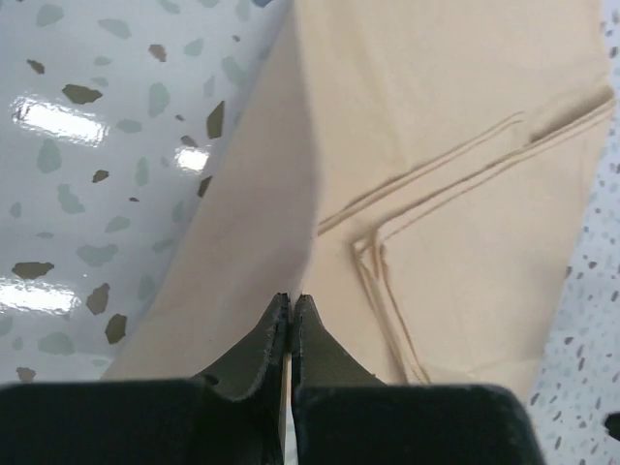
<question>Find the distance between the surgical pack at pixel column 455, row 145 and the camera. Answer in inches. Roughly is fine.</question>
<answer>14 inches</answer>
<question>Find the distance between the surface at column 366, row 68 and the camera. Answer in inches. Roughly is fine.</question>
<answer>12 inches</answer>
<question>Find the distance between the surface at column 80, row 160 and the camera. Answer in inches. Roughly is fine.</question>
<answer>9 inches</answer>
<question>Find the distance between the surface at column 141, row 129 and the camera. Answer in inches. Roughly is fine.</question>
<answer>9 inches</answer>
<question>Find the distance between the surface at column 499, row 103 and the camera. Answer in inches. Roughly is fine.</question>
<answer>15 inches</answer>
<question>Find the distance between the surface at column 364, row 44 and the camera. Answer in inches. Roughly is fine.</question>
<answer>12 inches</answer>
<question>Please compare the surface at column 296, row 339 and the surface at column 441, row 27 and say which is nearer to the camera.</question>
<answer>the surface at column 296, row 339</answer>
<question>Compute the norm of the vector from the surgical pack at pixel column 455, row 145 to the surface at column 366, row 68. Answer in inches. Roughly is fine.</question>
<answer>5 inches</answer>
